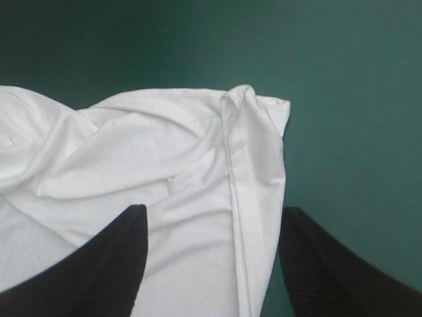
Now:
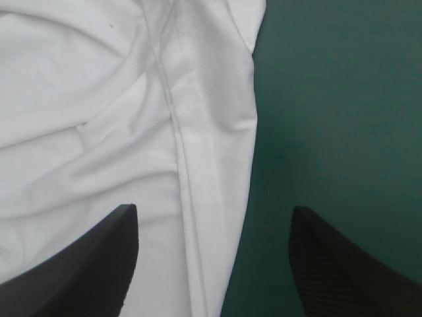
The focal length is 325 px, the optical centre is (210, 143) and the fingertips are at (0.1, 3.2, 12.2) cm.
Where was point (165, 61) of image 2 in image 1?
[229, 140]
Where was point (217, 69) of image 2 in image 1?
[260, 146]
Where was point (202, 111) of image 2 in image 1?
[249, 171]
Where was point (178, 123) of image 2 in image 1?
[233, 178]
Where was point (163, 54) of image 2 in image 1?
[229, 136]
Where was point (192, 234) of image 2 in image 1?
[240, 254]
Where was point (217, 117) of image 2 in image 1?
[259, 175]
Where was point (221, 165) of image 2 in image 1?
[261, 207]
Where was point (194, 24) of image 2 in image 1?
[247, 121]
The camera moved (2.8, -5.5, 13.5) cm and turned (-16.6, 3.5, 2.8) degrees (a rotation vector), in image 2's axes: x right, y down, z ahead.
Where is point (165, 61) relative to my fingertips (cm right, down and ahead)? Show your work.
Same point in image 1: (229, 140)
Lens distortion: small
Corrected for the turn = (229, 140) rotated by (16.6, -3.5, -2.8) degrees = (207, 42)
Disparity in x = 207 − 165 = 42 px
Pixels from centre = 207 − 210 = -3 px
Depth = (focal length × move right − pixels from centre × move ahead) / disparity = (325 × 2.8 − (-3) × 13.5) / 42 = (910 − (-40.5)) / 42 = 950.5 / 42 = 22.6 cm
Right of the camera = (x − centre x) × depth / focal length = (165 − 210) × 22.6 / 325 = -3.1 cm
Down from the camera = (y − centre y) × depth / focal length = (61 − 143) × 22.6 / 325 = -5.7 cm
Offset = (right, down, depth) − fingertips = (-3.1, -5.7, 22.6) − (0.1, 3.2, 12.2) = (-3.2, -8.9, 10.4) cm
If I closed now, would that point be between the fingertips? no
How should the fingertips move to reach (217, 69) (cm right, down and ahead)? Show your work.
Same point in image 1: (260, 146)
Lens distortion: small
Corrected for the turn = (260, 146) rotated by (16.6, -3.5, -2.8) degrees = (239, 48)
Disparity in x = 239 − 217 = 22 px
Pixels from centre = 239 − 210 = 29 px
Depth = (focal length × move right − pixels from centre × move ahead) / disparity = (325 × 2.8 − 29 × 13.5) / 22 = (910 − 391.5) / 22 = 518.5 / 22 = 23.6 cm
Right of the camera = (x − centre x) × depth / focal length = (217 − 210) × 23.6 / 325 = 0.5 cm
Down from the camera = (y − centre y) × depth / focal length = (69 − 143) × 23.6 / 325 = -5.4 cm
Offset = (right, down, depth) − fingertips = (0.5, -5.4, 23.6) − (0.1, 3.2, 12.2) = (0.4, -8.6, 11.4) cm
If I closed now, would that point be between the fingertips? no
